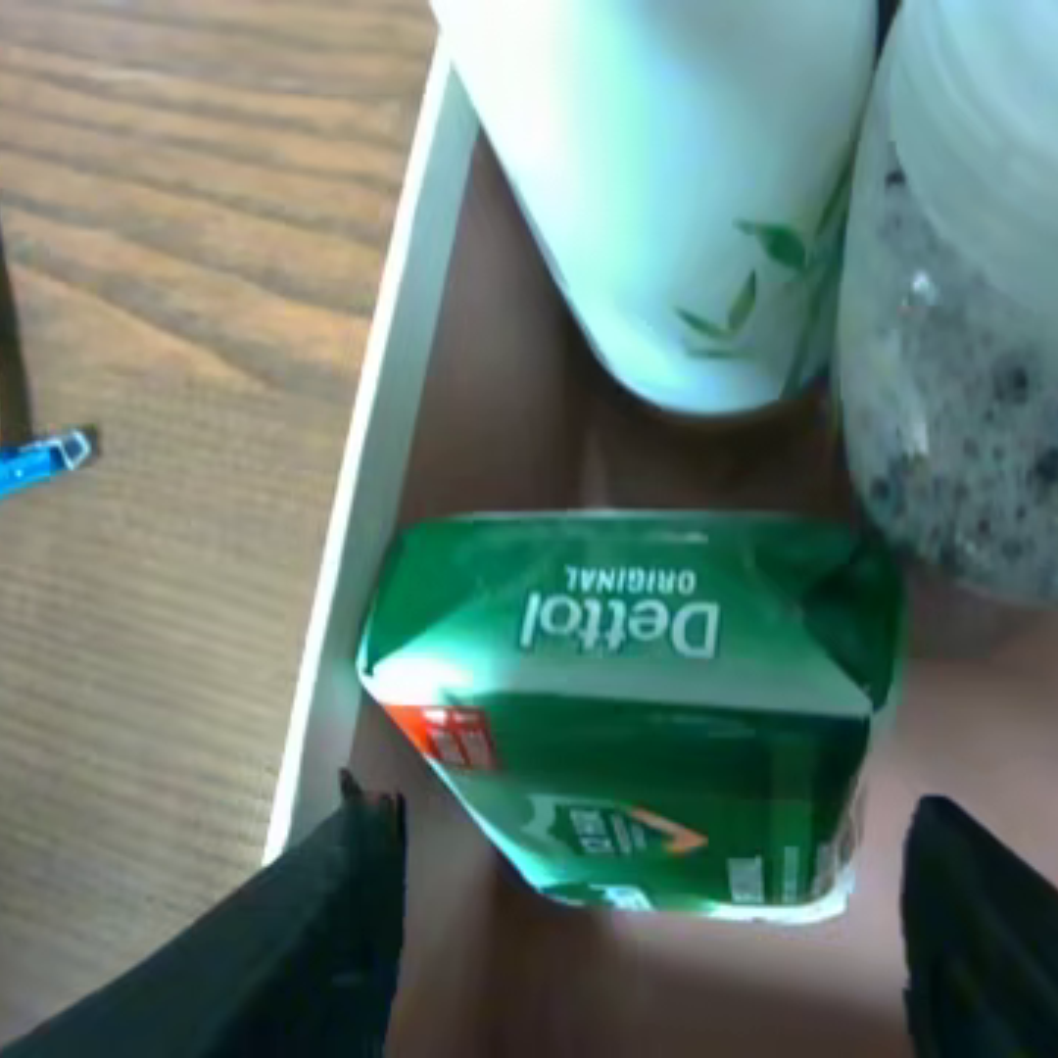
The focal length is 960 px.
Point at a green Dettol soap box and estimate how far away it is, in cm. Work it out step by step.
Pixel: (633, 662)
Edge pixels: (363, 681), (875, 728)
Apparent size = sqrt((875 - 363)**2 + (728 - 681)**2) = 514 px
Physical size ~ 4.9 cm
Depth = focal length * physical size / apparent size = 960 * 4.9 / 514 = 9.2 cm
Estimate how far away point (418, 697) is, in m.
0.09
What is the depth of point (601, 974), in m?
0.17
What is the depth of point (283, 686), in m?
0.19
